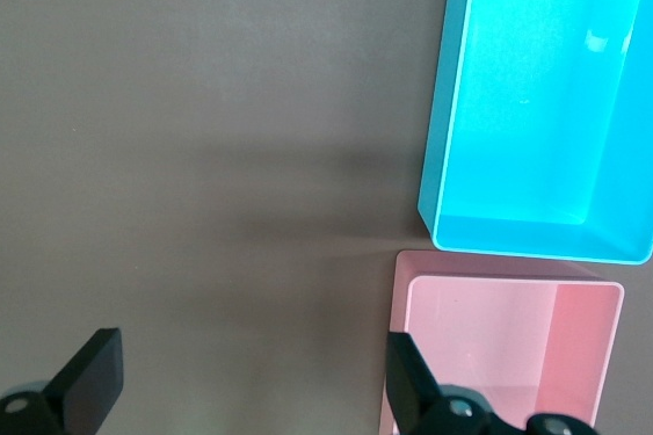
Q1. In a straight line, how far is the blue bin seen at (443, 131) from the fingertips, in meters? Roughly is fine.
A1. 0.38 meters

